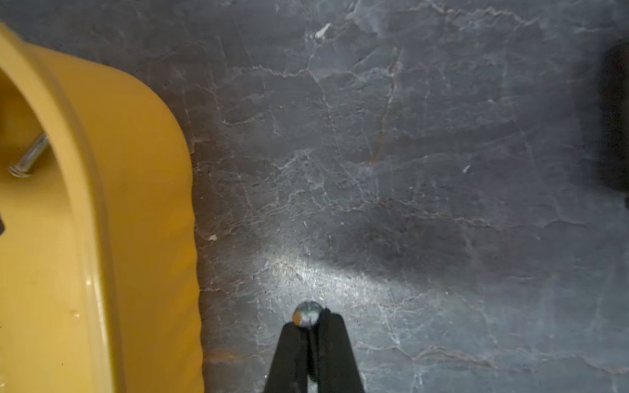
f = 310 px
How far is the surface at [226, 208] from me, looking through this camera, in meters? Just the number.
=> 0.138
Compare the depth of the surface at [299, 50] and the surface at [52, 242]. Which is farther?
=> surface at [52, 242]
How far apart, point to point, are the surface at [63, 256] and the surface at [226, 208], in meters? Just the number.
=> 0.089
What's the distance to the surface at [20, 174] from the camera position, in meters? Just the number.
=> 0.146
distance from camera to the surface at [361, 278], in meters? Just the number.
=> 0.135
